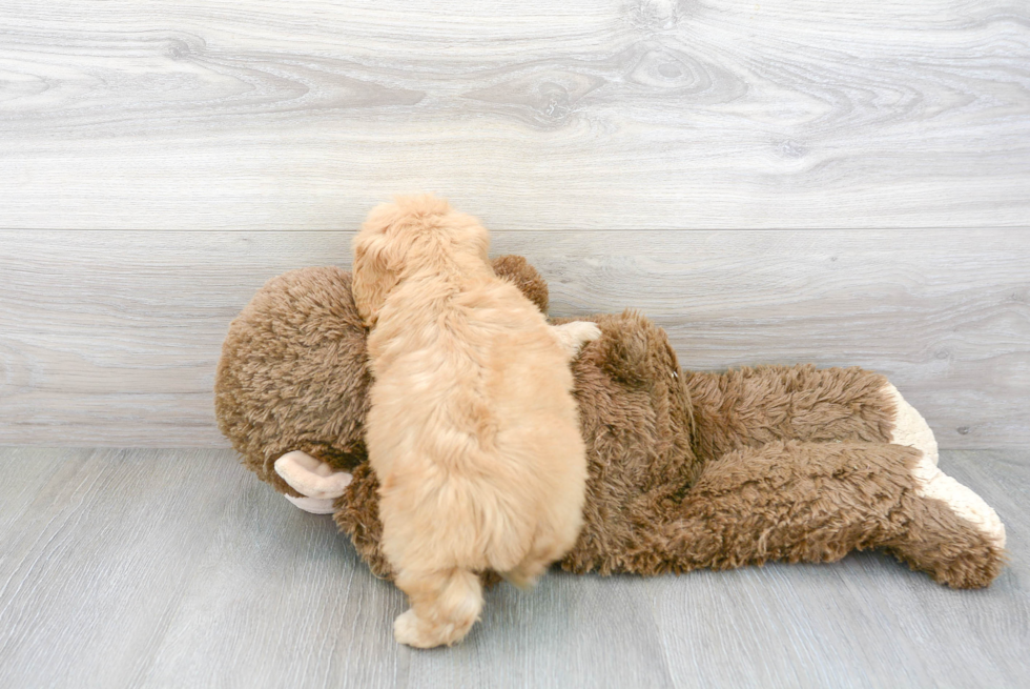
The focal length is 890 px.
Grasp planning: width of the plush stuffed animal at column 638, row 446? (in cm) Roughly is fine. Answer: Approx. 20 cm
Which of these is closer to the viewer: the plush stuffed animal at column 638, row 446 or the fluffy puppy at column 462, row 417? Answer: The fluffy puppy
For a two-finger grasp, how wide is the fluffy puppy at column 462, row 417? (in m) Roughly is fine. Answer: Approx. 0.14 m
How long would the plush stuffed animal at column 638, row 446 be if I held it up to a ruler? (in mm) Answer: Approx. 614 mm
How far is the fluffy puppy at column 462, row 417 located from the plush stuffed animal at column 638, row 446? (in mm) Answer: Approx. 179 mm
